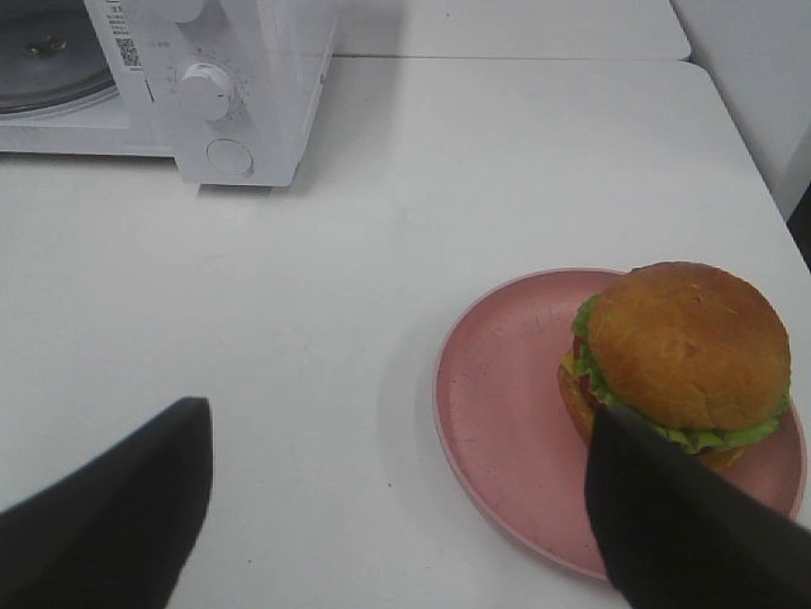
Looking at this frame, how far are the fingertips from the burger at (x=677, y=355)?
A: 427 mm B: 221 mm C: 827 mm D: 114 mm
B
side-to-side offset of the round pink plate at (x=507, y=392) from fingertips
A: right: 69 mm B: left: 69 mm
A
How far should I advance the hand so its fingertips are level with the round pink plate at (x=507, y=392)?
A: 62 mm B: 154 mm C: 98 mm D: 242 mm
D
